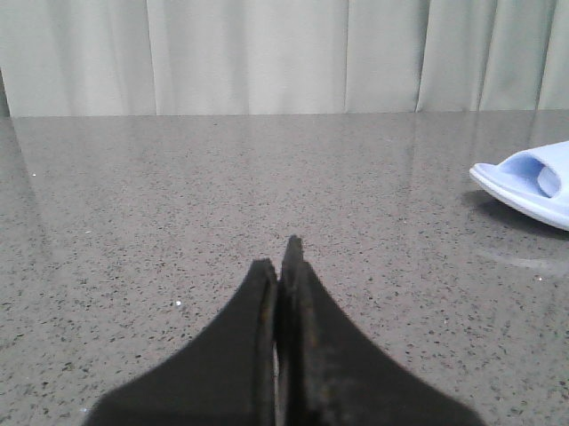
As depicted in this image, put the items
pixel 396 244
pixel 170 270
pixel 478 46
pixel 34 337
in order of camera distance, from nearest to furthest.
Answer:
pixel 34 337 < pixel 170 270 < pixel 396 244 < pixel 478 46

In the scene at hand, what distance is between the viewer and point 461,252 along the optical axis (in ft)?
1.017

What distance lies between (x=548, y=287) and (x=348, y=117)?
478 millimetres

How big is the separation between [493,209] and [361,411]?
0.359m

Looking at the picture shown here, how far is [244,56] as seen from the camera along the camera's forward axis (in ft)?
2.324

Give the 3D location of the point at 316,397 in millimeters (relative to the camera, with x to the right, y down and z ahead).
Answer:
(5, 29, 63)

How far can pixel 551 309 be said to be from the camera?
0.251 metres

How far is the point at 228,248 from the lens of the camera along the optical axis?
12.73 inches

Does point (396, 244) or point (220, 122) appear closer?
point (396, 244)

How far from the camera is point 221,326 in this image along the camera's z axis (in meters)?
0.084

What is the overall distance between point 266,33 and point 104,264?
0.502 metres

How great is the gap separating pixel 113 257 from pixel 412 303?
208mm

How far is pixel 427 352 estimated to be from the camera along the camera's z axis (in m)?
0.221

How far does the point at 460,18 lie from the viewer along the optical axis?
663mm

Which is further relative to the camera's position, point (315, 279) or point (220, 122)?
point (220, 122)

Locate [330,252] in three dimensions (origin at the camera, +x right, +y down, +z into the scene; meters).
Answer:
(0.032, 0.043, 0.314)

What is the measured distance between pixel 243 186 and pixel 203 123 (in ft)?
0.930

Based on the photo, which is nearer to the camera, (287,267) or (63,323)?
(287,267)

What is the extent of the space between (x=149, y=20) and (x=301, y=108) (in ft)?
0.902

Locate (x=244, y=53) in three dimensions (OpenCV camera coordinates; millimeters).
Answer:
(-65, -226, 707)

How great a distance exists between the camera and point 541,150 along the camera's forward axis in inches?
14.51

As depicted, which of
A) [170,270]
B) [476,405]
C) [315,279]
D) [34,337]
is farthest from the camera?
[170,270]

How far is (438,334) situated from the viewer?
234 millimetres
